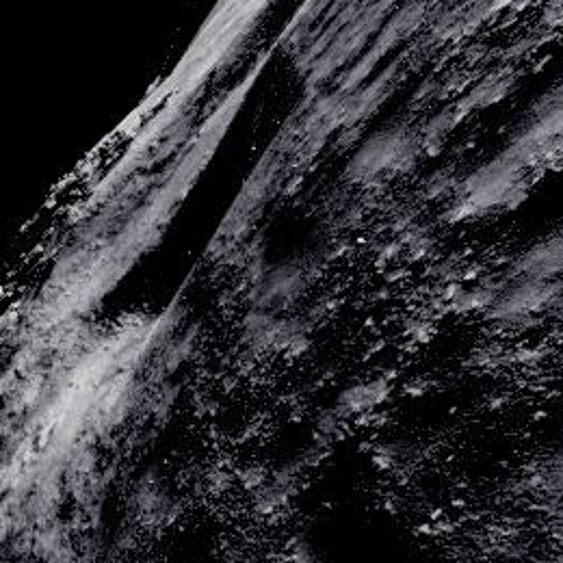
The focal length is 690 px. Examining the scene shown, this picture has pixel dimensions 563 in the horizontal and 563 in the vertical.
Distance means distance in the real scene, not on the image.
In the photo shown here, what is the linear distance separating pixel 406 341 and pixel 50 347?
21.6 m

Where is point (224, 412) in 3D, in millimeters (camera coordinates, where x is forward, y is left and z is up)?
(6265, 548, -1233)

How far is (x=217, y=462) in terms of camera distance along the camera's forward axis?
5.81 m

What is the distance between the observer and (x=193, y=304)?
9.62m

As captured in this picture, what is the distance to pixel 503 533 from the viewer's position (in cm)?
271

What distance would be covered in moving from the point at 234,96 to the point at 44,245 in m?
17.7

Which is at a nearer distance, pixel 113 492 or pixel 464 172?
pixel 464 172

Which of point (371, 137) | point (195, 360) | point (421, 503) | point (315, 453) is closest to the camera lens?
point (421, 503)

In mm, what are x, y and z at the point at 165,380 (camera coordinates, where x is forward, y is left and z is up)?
(8956, 1554, -1335)

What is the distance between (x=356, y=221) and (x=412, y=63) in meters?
1.71

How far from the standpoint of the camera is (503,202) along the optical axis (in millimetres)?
3904

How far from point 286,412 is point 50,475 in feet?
29.6

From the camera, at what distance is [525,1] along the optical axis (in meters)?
5.03

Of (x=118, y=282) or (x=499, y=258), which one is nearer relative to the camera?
(x=499, y=258)

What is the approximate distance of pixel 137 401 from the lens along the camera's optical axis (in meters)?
9.93

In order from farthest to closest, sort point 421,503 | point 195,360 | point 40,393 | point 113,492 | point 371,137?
point 40,393, point 113,492, point 195,360, point 371,137, point 421,503

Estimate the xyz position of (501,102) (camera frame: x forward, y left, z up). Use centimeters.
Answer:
(448, -131, 105)

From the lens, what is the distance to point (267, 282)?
6.97 m

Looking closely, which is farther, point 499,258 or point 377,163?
point 377,163

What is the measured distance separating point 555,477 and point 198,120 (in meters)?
25.3

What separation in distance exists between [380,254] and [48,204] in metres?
36.3

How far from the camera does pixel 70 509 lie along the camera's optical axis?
1010cm

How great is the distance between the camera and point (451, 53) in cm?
573
